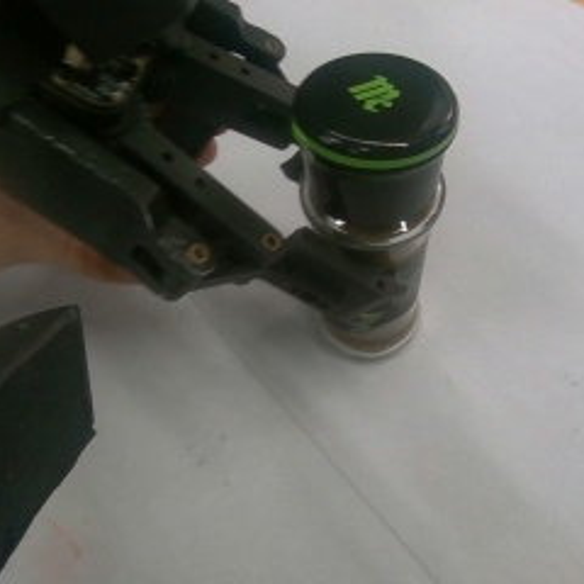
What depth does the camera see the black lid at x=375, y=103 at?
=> 12.6 cm.
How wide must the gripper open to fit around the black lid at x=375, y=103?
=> 3.8 cm.
